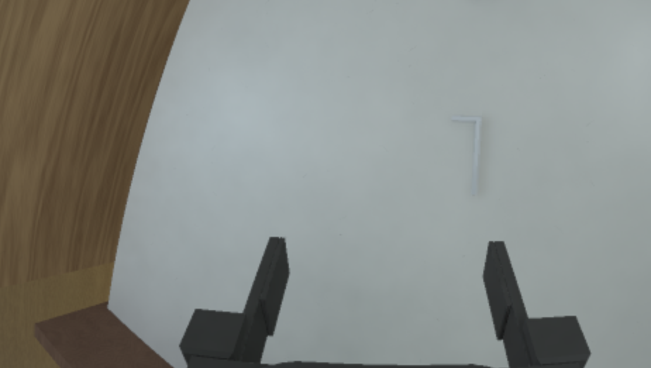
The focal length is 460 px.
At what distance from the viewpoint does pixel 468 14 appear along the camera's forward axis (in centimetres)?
32.4

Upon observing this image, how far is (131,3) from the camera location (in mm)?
505

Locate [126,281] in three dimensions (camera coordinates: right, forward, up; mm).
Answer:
(-244, 514, -117)

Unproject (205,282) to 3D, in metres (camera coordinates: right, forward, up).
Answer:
(-0.126, 0.454, -0.101)

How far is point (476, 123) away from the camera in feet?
1.059

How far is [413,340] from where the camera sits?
360mm

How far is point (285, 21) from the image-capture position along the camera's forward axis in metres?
0.396

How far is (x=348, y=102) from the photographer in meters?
0.373

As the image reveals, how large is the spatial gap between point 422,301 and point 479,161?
12.1cm

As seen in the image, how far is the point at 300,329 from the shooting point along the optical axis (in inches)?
16.02

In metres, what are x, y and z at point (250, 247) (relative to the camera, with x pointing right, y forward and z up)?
(-0.072, 0.425, -0.059)

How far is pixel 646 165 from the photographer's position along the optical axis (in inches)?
10.71

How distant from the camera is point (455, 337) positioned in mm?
344
